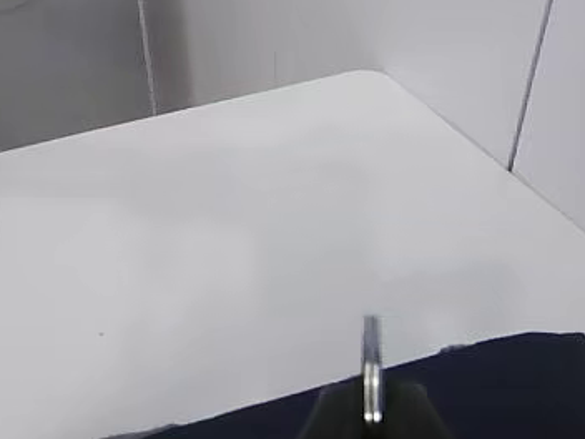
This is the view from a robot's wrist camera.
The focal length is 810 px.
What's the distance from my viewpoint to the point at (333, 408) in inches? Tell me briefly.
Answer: Depth: 4.1 inches.
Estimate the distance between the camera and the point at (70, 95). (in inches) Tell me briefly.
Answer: 48.4 inches from the camera.
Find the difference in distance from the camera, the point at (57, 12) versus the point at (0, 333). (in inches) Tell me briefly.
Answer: About 23.8 inches further away.
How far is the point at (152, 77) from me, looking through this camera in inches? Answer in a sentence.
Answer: I'd say 52.3 inches.
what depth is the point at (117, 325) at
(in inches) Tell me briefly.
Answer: Somewhere near 21.2 inches.
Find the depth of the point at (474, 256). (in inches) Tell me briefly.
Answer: Depth: 23.1 inches.
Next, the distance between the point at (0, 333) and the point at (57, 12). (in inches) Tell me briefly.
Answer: Close to 27.8 inches.
